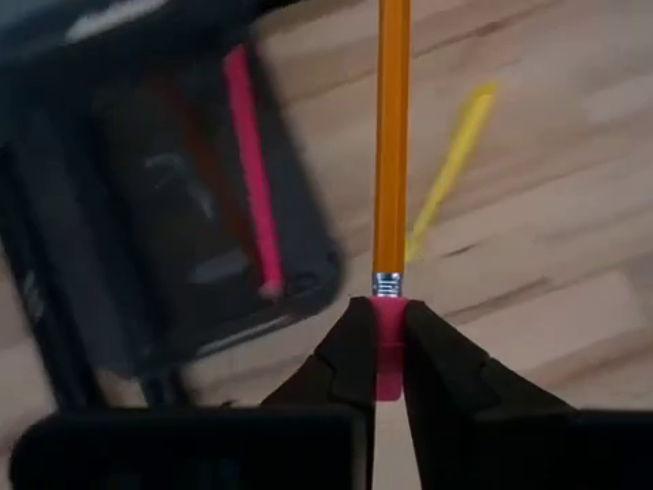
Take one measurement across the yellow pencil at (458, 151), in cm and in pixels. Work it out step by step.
Physical span ≈ 13.2 cm
Edge pixels: (411, 260), (488, 85)
Span in the image = √((488 - 411)² + (260 - 85)²) = 191 px
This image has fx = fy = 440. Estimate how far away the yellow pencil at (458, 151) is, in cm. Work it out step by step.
Depth = focal length × physical span / span in the image = 440 × 13.2 / 191 = 30.4 cm
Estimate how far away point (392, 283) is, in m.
0.102
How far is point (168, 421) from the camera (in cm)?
3.5
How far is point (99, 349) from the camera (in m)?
0.285
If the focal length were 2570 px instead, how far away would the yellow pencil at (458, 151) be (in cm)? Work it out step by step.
Depth = focal length × physical span / span in the image = 2570 × 13.2 / 191 = 177.6 cm
